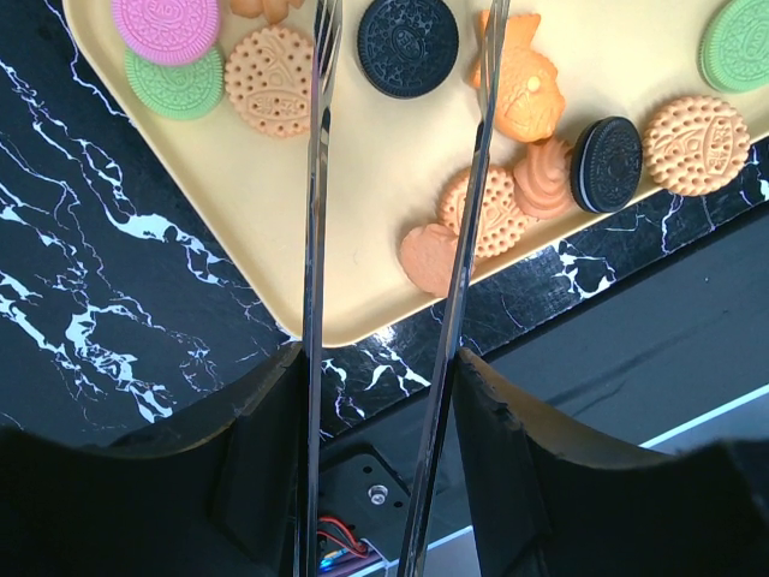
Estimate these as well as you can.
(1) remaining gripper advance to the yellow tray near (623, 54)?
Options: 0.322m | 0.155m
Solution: 0.155m
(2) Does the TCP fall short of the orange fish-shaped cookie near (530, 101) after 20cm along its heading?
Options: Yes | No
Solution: No
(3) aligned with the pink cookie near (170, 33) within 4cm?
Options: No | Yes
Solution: No
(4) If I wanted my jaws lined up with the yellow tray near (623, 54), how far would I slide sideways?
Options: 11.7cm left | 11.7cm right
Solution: 11.7cm right
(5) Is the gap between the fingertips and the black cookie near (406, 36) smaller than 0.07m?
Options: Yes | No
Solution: No
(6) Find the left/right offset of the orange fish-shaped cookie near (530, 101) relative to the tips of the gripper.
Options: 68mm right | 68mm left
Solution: 68mm right
